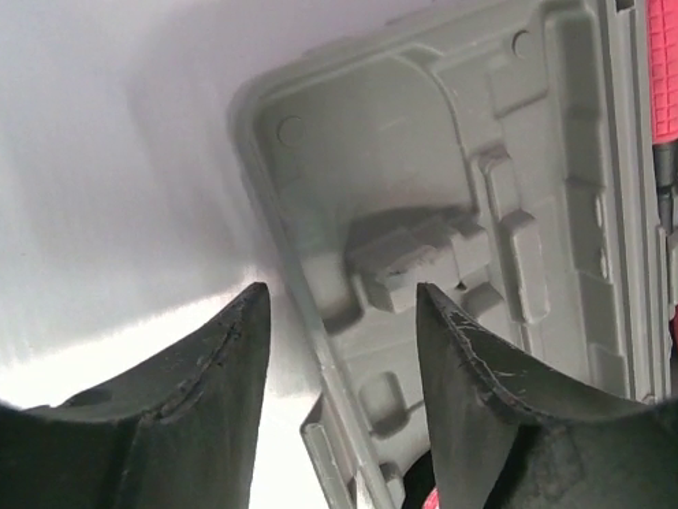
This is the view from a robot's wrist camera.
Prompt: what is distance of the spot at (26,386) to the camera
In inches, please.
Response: 5.7 inches

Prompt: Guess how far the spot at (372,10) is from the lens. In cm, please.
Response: 14.9 centimetres

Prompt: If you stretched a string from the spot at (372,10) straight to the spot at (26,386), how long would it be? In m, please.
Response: 0.141 metres

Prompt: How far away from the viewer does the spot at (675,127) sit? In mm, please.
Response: 179 millimetres

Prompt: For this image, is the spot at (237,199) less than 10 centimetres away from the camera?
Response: nope

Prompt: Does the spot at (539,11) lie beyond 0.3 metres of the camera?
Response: nope

